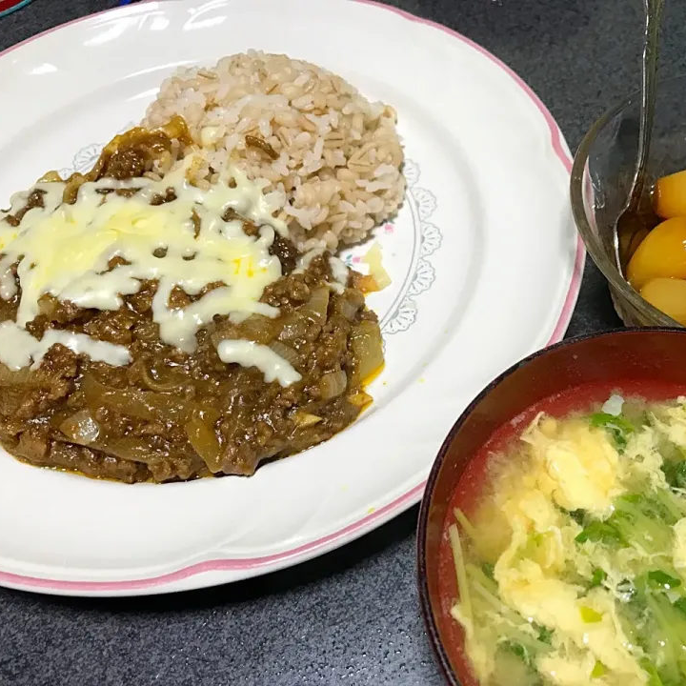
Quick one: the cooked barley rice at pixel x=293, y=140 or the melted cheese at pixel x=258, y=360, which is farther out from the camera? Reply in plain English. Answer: Depth comparison of the melted cheese at pixel x=258, y=360 and the cooked barley rice at pixel x=293, y=140: the farther is the cooked barley rice.
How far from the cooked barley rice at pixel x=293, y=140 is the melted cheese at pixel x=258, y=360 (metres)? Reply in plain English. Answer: In the real scene, the melted cheese at pixel x=258, y=360 and the cooked barley rice at pixel x=293, y=140 are separated by 0.116 metres, point to point.
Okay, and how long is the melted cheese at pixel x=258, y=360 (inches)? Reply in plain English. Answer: End to end, the melted cheese at pixel x=258, y=360 spans about 1.3 inches.
